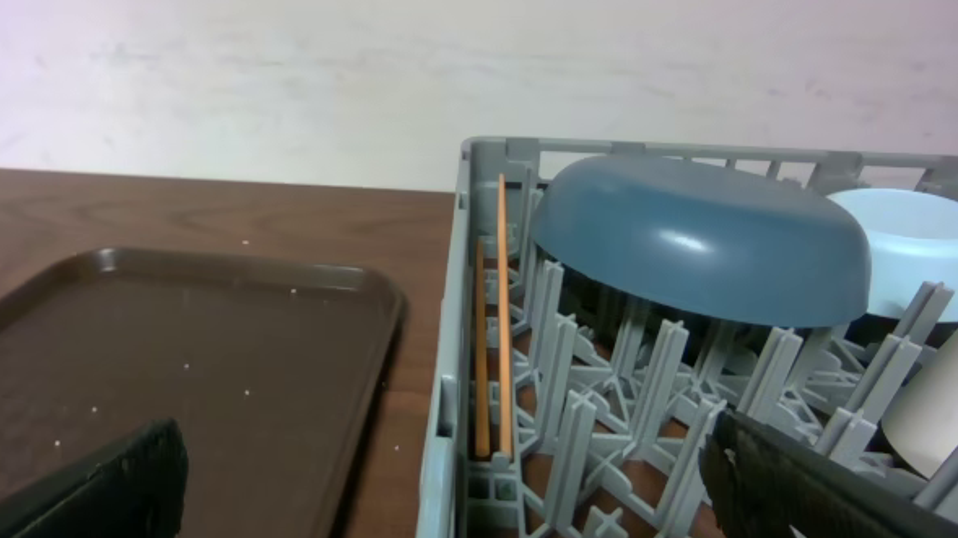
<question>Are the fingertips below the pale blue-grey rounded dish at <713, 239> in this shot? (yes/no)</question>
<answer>Yes</answer>
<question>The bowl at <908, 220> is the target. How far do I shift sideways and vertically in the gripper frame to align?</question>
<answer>30.2 cm to the right / 4.1 cm down</answer>
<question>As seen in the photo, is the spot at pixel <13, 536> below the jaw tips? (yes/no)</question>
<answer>Yes</answer>
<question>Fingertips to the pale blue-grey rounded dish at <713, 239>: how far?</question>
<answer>22.0 cm</answer>
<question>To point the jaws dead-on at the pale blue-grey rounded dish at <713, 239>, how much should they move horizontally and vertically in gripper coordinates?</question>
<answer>13.6 cm to the right / 2.4 cm down</answer>
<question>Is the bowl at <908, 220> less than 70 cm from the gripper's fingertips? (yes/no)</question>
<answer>Yes</answer>
